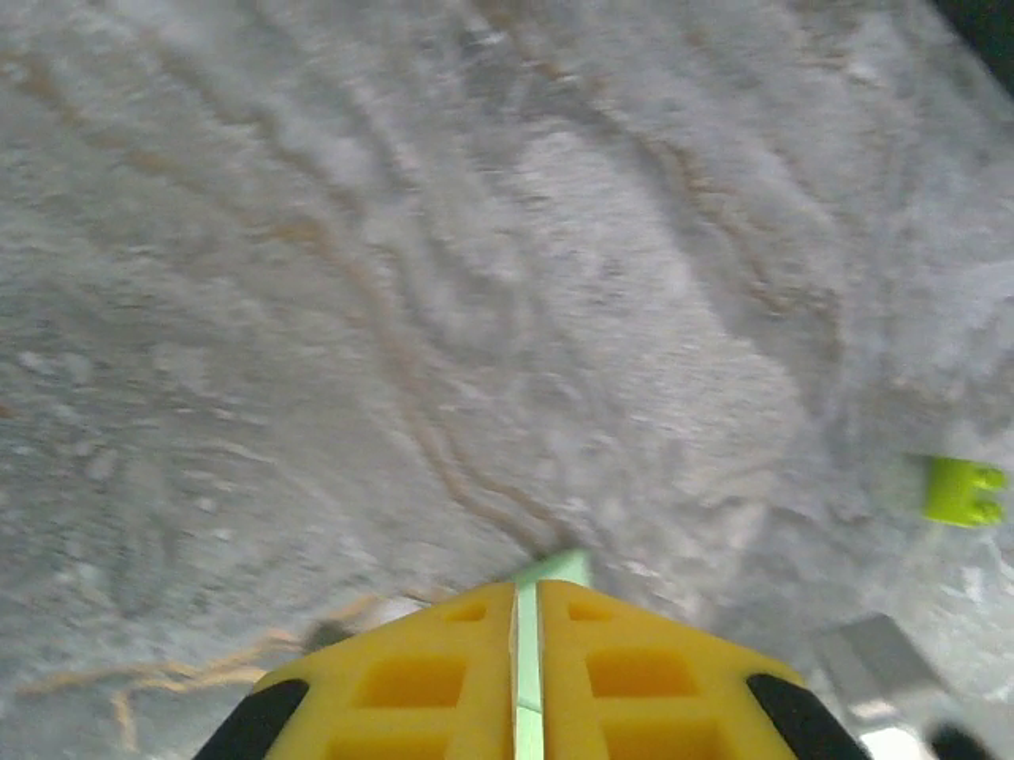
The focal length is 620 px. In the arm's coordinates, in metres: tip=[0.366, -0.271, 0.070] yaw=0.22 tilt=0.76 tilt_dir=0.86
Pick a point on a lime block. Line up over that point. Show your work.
Lime block: at (960, 488)
Going straight down, the gripper lands at: (375, 536)
Offset right in the image ~ 0.291 m
Offset up in the image ~ -0.021 m, ignoring height (the point only appears above the landing spot because of the viewpoint)
Image right, in the arm's axes = (cos(yaw), sin(yaw)) = (cos(0.22), sin(0.22)) = (0.976, 0.218)
Image up, in the arm's axes = (-sin(yaw), cos(yaw)) = (-0.218, 0.976)
Move = offset right * image right + offset up * image up = 0.291 * (0.976, 0.218) + (-0.021) * (-0.218, 0.976) = (0.289, 0.043) m
New position = tip + move = (0.366, -0.271) + (0.289, 0.043) = (0.655, -0.228) m
Length of the move = sqrt(0.289**2 + 0.043**2) = 0.292 m
Lined up before the move (within 0.02 m)? 0.292 >= 0.02, so no
